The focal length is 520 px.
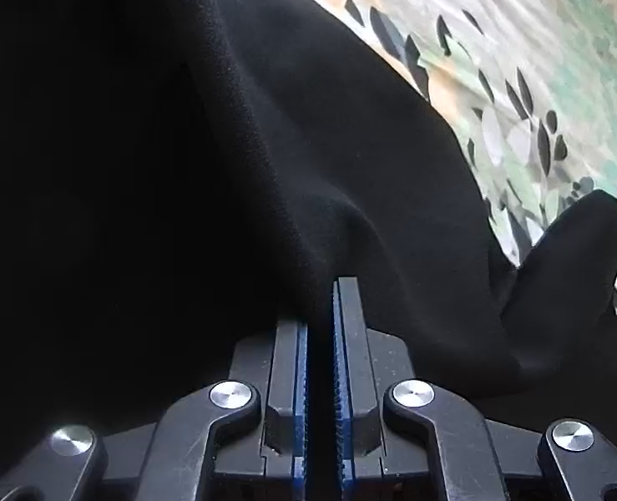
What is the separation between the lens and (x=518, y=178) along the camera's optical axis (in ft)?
1.06

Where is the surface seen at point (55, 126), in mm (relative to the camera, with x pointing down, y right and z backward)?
(-31, -69, -126)

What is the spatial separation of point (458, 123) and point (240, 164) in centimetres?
22.0

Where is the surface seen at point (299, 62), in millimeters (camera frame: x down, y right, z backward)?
(-68, -3, -178)

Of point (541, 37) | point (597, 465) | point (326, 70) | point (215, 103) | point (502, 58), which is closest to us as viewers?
point (597, 465)

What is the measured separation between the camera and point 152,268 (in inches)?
5.56

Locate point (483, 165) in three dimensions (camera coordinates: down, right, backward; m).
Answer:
(-0.050, 0.108, -0.301)

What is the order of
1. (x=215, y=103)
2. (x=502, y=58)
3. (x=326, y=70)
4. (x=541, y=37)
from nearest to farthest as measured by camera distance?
(x=215, y=103) → (x=326, y=70) → (x=502, y=58) → (x=541, y=37)

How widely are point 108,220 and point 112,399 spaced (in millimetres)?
50

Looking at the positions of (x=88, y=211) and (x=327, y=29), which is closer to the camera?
(x=88, y=211)

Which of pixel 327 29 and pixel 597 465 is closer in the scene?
pixel 597 465

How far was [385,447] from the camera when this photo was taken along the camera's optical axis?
0.08 metres

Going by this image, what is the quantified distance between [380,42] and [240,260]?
18.0 centimetres

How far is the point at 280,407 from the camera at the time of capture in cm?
8.3

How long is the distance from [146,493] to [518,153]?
331 mm

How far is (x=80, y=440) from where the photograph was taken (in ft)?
0.23

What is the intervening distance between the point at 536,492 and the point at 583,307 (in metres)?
0.15

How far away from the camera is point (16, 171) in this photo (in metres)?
0.12

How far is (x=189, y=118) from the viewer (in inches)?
5.81

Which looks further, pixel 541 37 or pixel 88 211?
pixel 541 37

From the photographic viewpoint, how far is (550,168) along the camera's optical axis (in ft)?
1.16

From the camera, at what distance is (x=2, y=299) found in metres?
0.12
